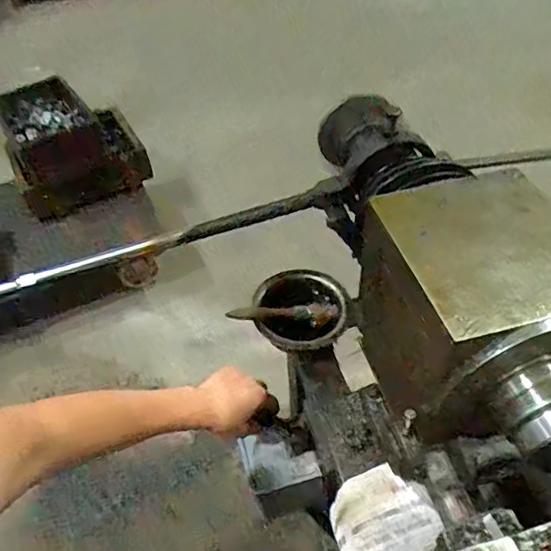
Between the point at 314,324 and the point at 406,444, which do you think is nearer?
the point at 406,444

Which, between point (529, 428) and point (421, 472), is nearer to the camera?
point (529, 428)

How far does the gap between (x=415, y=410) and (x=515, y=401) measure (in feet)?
0.328

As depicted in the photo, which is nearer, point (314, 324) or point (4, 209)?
point (314, 324)

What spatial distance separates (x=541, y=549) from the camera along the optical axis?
1.234 feet

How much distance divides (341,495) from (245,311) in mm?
256

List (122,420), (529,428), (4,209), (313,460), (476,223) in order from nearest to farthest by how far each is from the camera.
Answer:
(529,428), (476,223), (122,420), (313,460), (4,209)

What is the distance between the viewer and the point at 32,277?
1.927 ft

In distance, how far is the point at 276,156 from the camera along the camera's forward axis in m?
0.689

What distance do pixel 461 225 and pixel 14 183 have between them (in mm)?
1552

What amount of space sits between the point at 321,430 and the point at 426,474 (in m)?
0.202

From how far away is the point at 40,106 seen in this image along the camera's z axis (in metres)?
1.419

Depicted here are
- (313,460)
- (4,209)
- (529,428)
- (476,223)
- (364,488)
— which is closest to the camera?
(529,428)

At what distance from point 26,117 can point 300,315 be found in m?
1.152

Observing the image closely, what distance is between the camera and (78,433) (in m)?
0.517

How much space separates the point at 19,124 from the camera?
59.88 inches

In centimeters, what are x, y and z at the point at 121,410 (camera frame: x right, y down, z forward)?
(-15.4, 13.6, 53.5)

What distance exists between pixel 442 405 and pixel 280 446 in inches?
11.46

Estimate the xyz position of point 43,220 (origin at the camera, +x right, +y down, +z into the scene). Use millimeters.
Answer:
(-755, -179, 1736)

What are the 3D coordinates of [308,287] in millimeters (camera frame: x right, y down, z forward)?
(46, 17, 740)

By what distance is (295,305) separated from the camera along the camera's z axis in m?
0.737

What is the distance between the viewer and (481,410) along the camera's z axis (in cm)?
50.1

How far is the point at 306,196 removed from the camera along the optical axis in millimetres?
611
